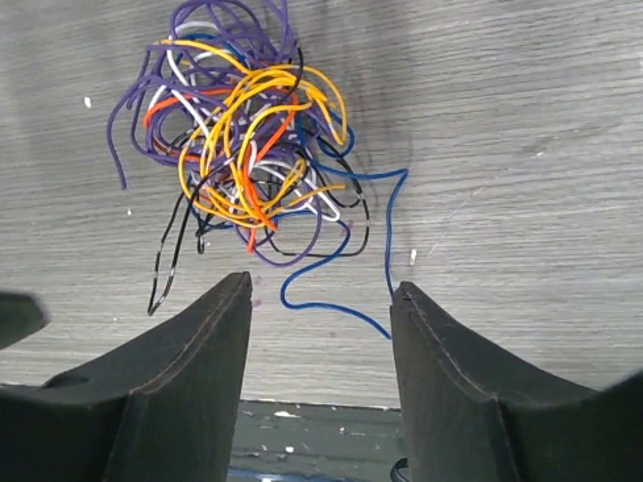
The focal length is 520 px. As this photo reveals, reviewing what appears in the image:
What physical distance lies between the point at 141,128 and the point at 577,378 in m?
0.26

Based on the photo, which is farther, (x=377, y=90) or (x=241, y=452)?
(x=241, y=452)

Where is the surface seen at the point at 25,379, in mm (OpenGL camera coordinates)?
(-213, -100, -374)

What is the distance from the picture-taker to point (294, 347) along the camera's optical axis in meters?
0.30

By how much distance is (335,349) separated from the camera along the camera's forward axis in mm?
291

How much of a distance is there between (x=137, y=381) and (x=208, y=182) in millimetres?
137

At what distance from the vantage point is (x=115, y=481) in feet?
0.20

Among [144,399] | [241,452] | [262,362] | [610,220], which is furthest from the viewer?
[241,452]

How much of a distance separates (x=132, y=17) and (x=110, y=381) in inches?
8.59

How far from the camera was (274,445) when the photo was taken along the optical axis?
335 mm

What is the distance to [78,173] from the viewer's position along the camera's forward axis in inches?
11.33

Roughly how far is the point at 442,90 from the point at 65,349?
0.966ft

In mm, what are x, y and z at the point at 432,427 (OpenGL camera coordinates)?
(20, -34, -93)

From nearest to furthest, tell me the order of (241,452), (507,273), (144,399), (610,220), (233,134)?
1. (144,399)
2. (233,134)
3. (610,220)
4. (507,273)
5. (241,452)

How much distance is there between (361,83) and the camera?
0.746 feet

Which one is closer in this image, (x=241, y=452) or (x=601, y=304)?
(x=601, y=304)

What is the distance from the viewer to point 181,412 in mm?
83

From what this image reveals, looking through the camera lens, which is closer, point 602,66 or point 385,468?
point 602,66

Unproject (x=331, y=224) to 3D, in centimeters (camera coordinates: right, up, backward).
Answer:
(0.5, 0.8, -26.0)

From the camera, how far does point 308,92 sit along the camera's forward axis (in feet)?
0.68

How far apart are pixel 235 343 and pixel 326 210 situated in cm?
13.7

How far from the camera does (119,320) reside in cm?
32.6

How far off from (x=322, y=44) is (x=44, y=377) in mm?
305
